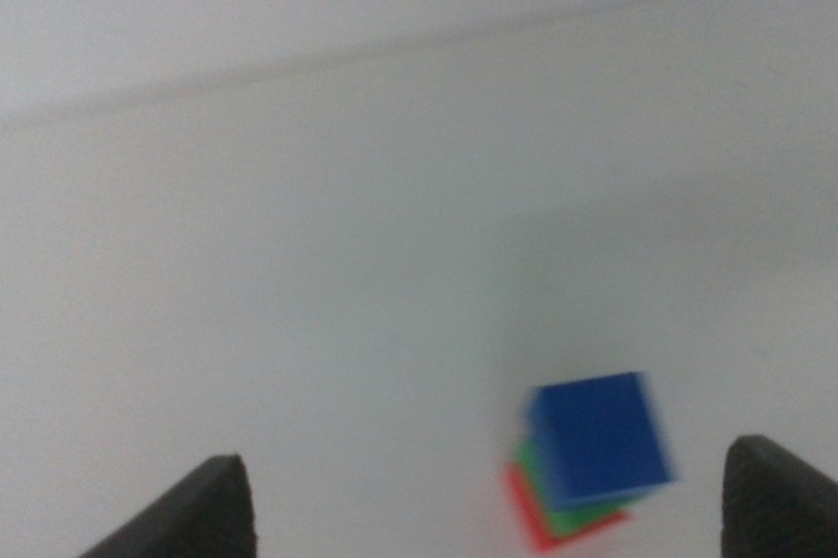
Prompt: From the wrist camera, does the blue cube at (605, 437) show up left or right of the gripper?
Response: right

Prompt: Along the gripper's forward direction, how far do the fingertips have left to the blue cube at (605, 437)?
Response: about 0.188 m

